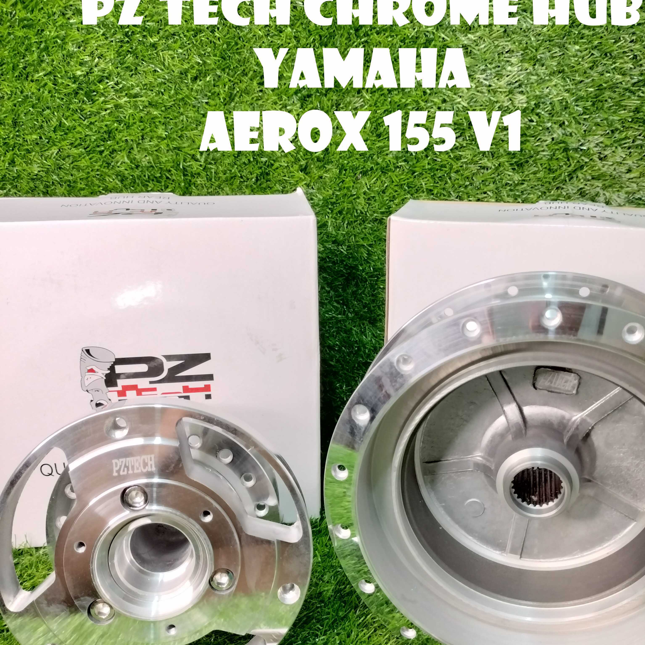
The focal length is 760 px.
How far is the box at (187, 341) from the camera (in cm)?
51.4
